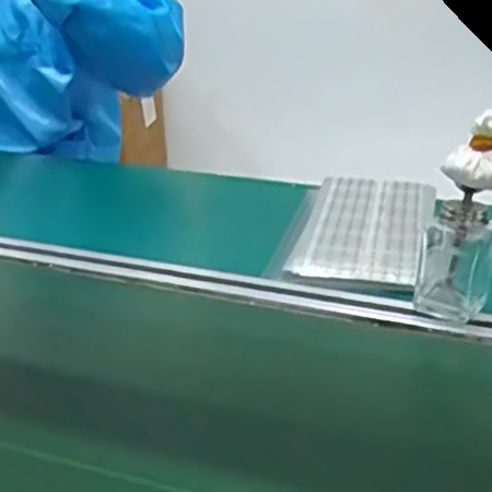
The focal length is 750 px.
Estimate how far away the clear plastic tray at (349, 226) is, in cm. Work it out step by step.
Endpoints: (294, 226), (426, 226)
Physical size ≈ 14.7 cm
Size in pixels = 426 - 294 = 132 px
Depth = focal length · physical size / size in pixels = 750 · 14.7 / 132 = 83.5 cm
